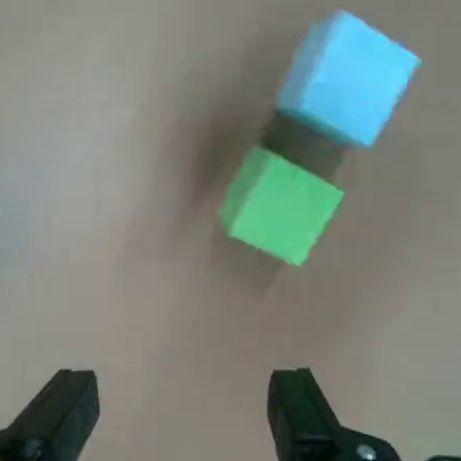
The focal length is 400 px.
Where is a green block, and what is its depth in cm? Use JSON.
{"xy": [278, 207], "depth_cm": 27.8}
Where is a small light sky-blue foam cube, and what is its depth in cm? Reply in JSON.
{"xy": [349, 72], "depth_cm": 25.2}
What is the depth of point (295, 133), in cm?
31.8
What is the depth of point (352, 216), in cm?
34.8
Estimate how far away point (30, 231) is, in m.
0.318
